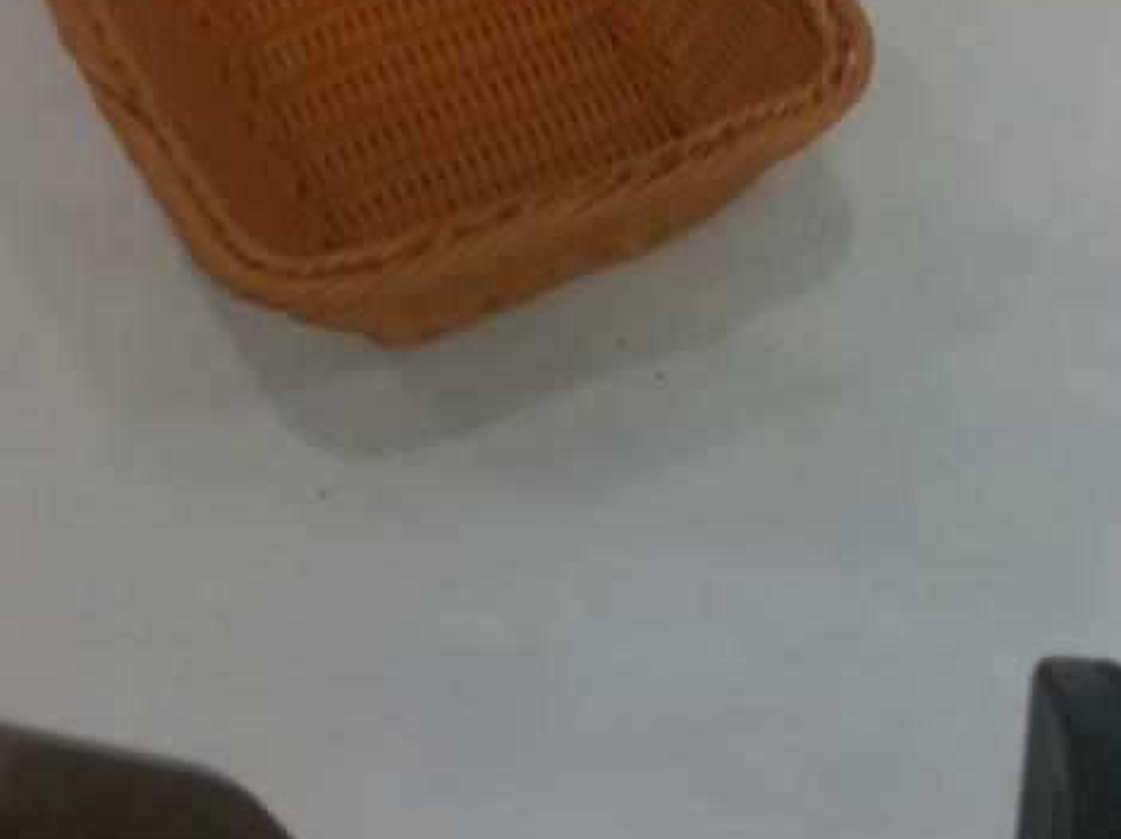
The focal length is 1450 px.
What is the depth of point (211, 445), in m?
0.444
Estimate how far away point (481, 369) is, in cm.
46.0
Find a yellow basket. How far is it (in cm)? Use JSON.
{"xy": [429, 56], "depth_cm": 50.0}
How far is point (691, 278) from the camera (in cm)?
47.8
